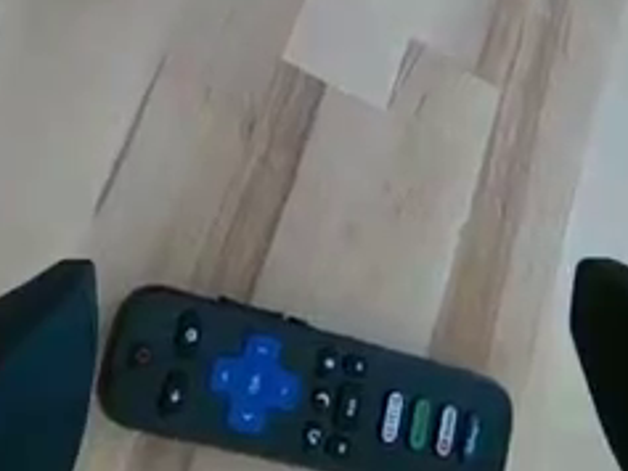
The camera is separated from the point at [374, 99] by 30 cm.
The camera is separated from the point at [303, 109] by 29 cm.
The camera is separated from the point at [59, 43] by 25 cm.
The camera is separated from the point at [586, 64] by 34 cm.
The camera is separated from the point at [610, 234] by 34 cm.
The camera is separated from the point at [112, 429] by 26 cm.
